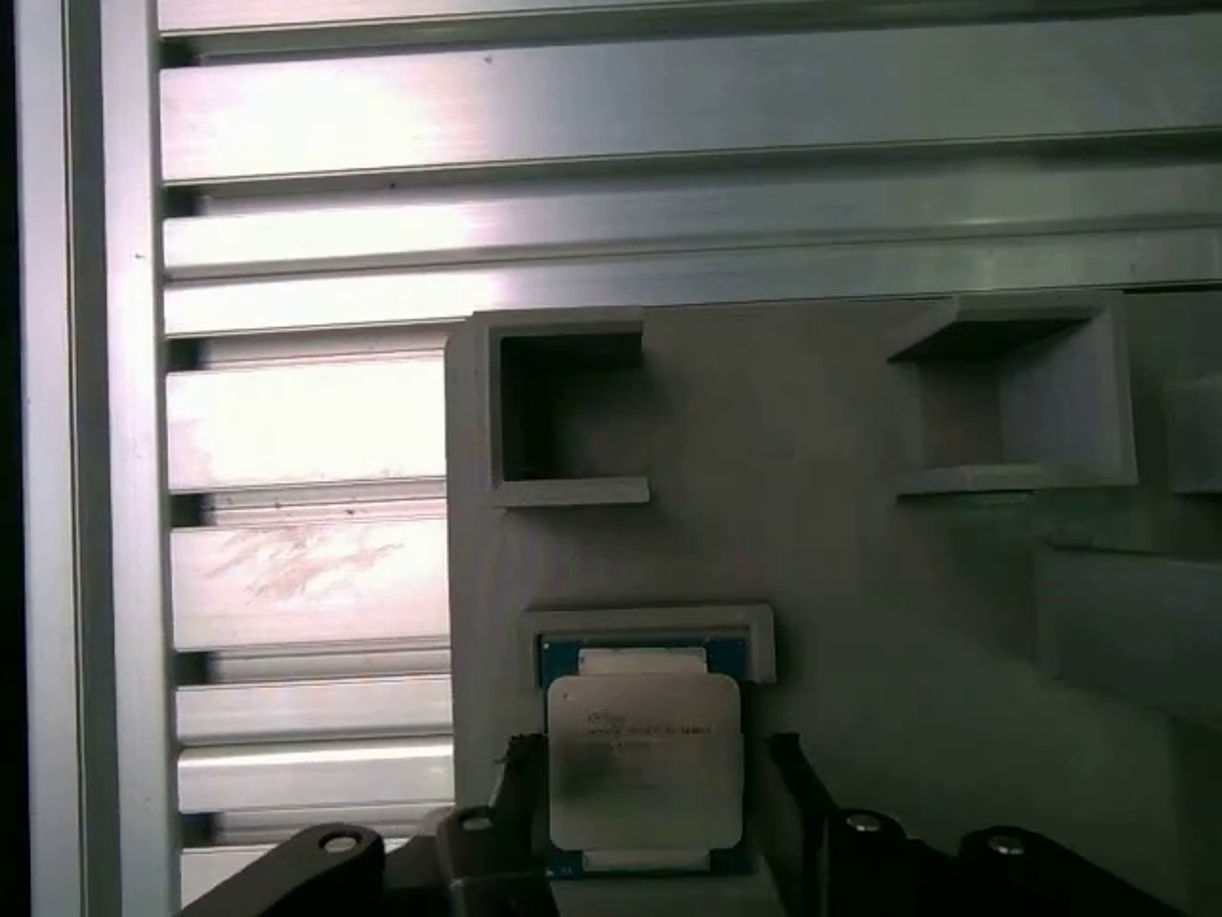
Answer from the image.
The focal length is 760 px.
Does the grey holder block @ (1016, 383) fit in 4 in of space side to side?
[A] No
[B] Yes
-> [B] Yes
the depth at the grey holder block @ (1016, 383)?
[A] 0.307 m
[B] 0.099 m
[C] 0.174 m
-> [C] 0.174 m
